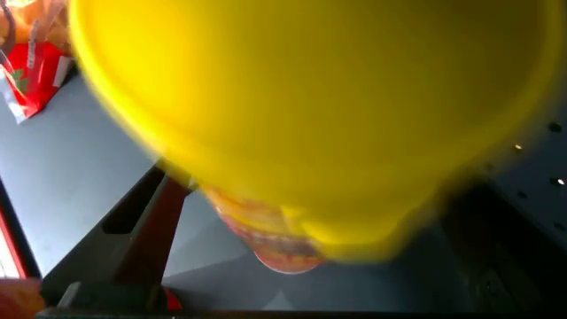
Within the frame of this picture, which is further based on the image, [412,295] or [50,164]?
[50,164]

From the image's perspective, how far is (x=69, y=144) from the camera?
272mm

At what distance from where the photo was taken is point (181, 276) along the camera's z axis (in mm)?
223

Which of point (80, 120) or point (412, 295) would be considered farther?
point (80, 120)

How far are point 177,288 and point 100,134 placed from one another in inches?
6.55

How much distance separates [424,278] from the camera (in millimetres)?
218

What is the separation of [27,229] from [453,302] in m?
0.338

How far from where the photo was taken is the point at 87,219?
0.243 metres

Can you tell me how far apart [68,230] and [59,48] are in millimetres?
171

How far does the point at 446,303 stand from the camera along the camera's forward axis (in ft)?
0.693

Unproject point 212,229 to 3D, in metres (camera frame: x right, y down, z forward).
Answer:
(-0.058, 0.057, 0.242)

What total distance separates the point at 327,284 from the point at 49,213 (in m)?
0.236

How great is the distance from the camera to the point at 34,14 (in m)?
0.249

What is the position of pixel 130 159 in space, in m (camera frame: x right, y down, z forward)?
(-0.139, -0.001, 0.267)

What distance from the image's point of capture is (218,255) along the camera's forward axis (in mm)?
233

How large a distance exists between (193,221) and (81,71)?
0.692 feet

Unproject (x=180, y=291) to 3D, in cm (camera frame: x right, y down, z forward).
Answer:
(-7.4, 9.5, 21.1)

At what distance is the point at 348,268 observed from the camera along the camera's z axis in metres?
0.219

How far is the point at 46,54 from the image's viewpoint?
269mm

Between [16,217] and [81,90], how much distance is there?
132 mm
